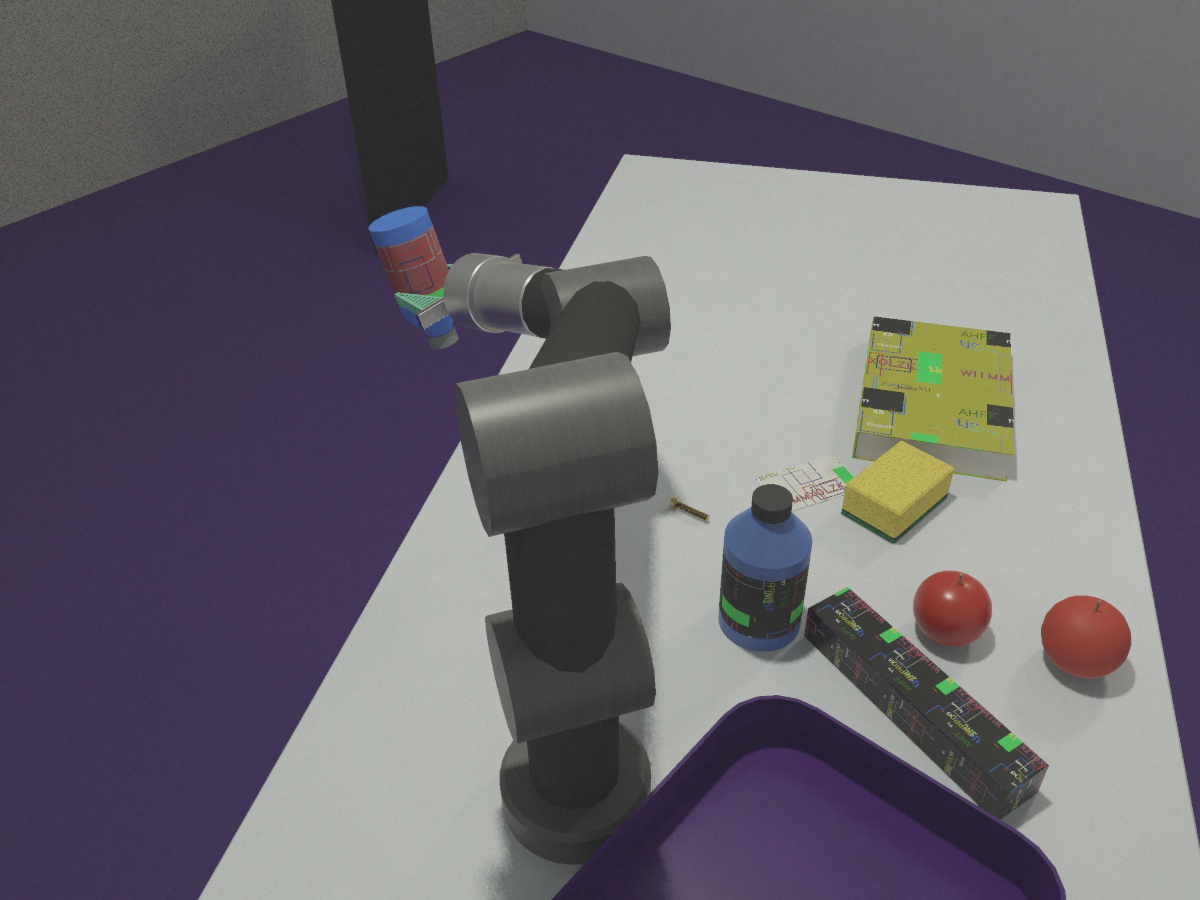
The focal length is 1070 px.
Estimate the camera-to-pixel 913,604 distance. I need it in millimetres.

Approx. 849 mm

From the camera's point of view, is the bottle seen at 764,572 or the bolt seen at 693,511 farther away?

The bolt

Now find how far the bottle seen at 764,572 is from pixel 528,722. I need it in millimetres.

Approx. 250 mm

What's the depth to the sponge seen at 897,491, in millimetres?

Approx. 939 mm

